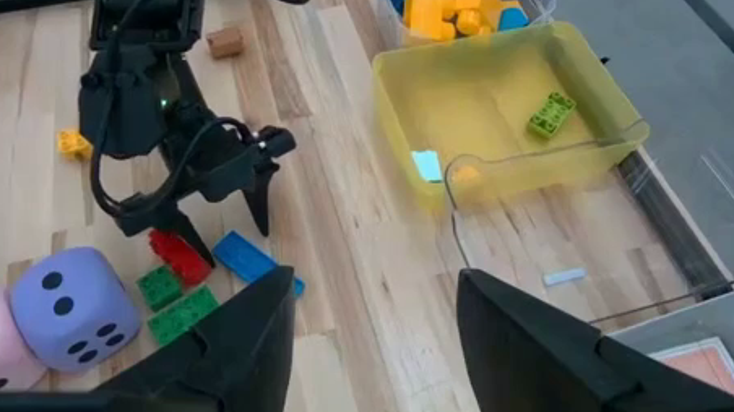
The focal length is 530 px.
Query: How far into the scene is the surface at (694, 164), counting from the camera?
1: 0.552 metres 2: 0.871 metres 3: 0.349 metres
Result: 1: 0.552 metres
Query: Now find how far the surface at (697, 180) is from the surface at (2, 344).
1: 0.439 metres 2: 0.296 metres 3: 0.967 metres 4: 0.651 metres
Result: 4: 0.651 metres
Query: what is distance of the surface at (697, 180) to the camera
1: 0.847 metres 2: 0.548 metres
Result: 2: 0.548 metres
